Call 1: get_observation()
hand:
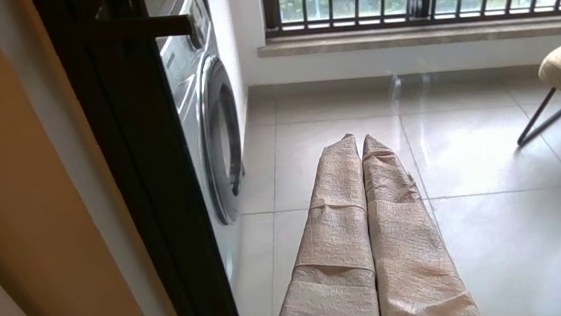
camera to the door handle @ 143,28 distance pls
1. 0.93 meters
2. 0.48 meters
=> 2
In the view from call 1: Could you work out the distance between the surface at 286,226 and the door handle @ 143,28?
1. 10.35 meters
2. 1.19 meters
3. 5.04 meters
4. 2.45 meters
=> 2
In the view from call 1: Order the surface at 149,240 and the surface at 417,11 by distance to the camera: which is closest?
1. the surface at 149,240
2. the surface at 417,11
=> 1
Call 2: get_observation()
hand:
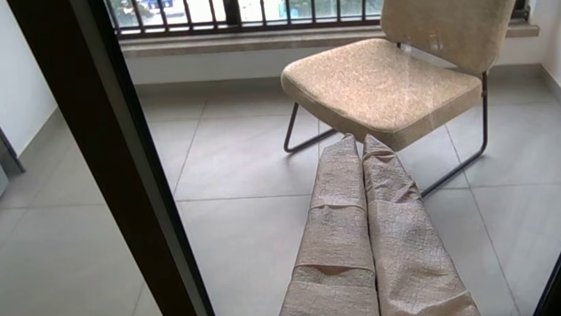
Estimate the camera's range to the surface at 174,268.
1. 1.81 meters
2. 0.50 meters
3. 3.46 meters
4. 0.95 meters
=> 4
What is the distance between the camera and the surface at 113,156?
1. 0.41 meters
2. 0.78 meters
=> 2
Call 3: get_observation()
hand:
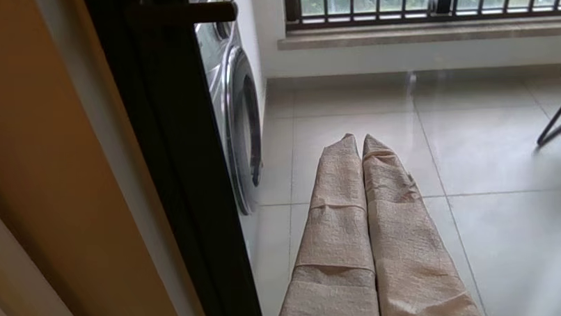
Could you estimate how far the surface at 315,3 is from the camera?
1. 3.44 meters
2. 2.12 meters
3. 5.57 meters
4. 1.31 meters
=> 2
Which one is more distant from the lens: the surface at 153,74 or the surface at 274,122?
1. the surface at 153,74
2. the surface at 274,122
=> 2
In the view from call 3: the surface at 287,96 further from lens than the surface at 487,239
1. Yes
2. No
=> 1
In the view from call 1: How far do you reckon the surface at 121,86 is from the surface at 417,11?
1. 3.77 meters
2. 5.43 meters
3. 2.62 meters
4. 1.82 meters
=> 4
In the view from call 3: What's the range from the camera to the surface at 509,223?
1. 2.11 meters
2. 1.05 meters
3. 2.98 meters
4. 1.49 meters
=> 4
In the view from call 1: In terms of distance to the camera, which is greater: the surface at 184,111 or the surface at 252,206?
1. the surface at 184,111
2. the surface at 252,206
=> 2
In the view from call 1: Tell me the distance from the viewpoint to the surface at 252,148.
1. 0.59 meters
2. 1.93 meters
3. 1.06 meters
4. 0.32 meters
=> 2
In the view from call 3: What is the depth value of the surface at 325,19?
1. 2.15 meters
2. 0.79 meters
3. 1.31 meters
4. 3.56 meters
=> 1
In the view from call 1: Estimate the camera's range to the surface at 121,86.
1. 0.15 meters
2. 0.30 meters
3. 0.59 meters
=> 3
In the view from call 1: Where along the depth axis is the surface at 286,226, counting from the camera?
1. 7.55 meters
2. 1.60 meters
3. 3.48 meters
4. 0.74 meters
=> 2
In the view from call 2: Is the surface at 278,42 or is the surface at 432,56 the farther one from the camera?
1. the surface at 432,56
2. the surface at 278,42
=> 2
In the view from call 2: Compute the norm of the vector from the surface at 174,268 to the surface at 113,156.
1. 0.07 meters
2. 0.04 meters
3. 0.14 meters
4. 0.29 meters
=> 4
